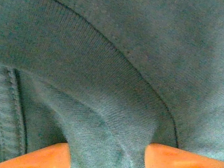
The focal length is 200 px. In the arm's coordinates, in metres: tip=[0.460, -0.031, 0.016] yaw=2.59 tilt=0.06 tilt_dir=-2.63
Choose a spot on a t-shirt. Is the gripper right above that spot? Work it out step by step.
T-shirt: pixel (143, 33)
Going straight down, the gripper lands at: (108, 150)
Offset right in the image ≈ 0.014 m
Offset up in the image ≈ 0.056 m
Image right, in the arm's axes = (cos(yaw), sin(yaw)) = (cos(2.59), sin(2.59)) = (-0.852, 0.524)
Image up, in the arm's axes = (-sin(yaw), cos(yaw)) = (-0.524, -0.852)
Move = offset right × image right + offset up × image up = 0.014 × (-0.852, 0.524) + 0.056 × (-0.524, -0.852) = (-0.041, -0.040) m
New position = tip + move = (0.460, -0.031) + (-0.041, -0.040) = (0.419, -0.071) m
Distance to move = √((-0.041)² + (-0.040)²) = 0.057 m
Lined up (within 0.02 m)? 0.057 ≥ 0.02, so no
